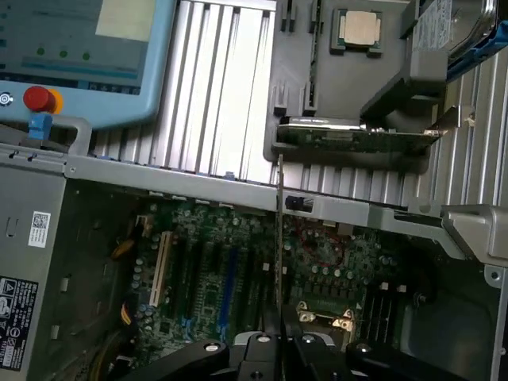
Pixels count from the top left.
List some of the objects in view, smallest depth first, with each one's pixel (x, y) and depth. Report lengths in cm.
- green expansion card: [325, 134]; 32.6 cm
- green expansion card: [201, 271]; 37.2 cm

